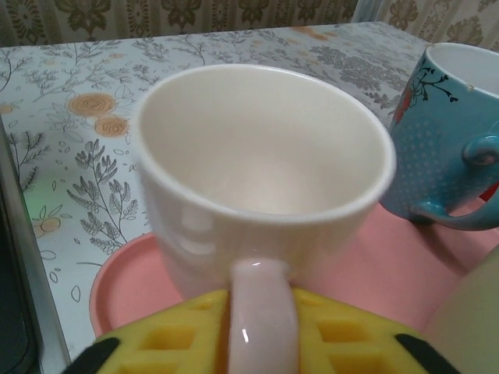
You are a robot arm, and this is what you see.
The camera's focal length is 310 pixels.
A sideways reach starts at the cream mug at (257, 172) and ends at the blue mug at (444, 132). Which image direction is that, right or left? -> Right
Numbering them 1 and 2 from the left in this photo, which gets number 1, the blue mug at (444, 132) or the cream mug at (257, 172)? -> The cream mug
